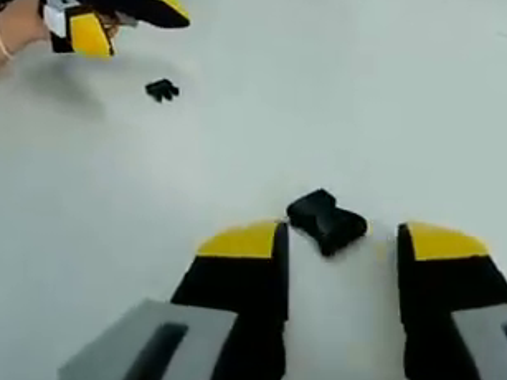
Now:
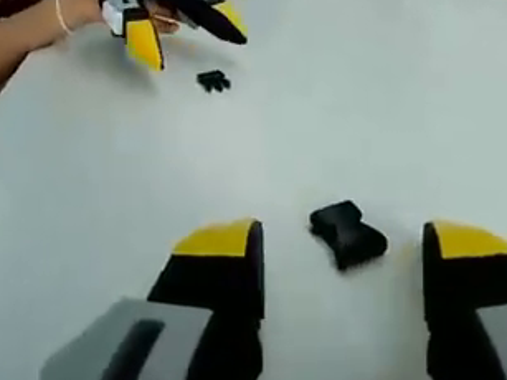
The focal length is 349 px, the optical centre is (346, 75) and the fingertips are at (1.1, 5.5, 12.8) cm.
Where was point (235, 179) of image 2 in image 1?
[200, 185]
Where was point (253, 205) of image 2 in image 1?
[225, 209]
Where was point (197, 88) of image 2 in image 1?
[147, 99]
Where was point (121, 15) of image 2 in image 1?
[63, 15]
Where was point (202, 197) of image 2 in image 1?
[171, 208]
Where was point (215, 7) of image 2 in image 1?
out of view
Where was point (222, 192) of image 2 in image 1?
[190, 200]
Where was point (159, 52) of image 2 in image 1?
[107, 42]
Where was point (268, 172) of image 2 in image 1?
[231, 174]
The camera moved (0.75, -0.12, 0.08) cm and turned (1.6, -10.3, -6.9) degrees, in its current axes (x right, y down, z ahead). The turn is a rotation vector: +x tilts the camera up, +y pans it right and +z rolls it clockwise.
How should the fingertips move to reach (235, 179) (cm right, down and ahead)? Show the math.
Same point in image 1: (200, 185)
Lens distortion: too large to triangulate
Depth by eye ≈ 15.8 cm
Right of the camera ≈ -5.4 cm
Down from the camera ≈ 5.0 cm
From the fingertips = (right, down, depth) - fingertips = (-5.4, 5.0, 15.8) - (1.1, 5.5, 12.8) = (-6.5, -0.5, 3.0) cm
Between the fingers? no
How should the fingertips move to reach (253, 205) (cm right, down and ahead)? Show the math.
Same point in image 1: (225, 209)
Lens distortion: too large to triangulate
Depth by eye ≈ 14.3 cm
Right of the camera ≈ -4.1 cm
Down from the camera ≈ 5.7 cm
From the fingertips = (right, down, depth) - fingertips = (-4.1, 5.7, 14.3) - (1.1, 5.5, 12.8) = (-5.2, 0.2, 1.5) cm
Between the fingers? no
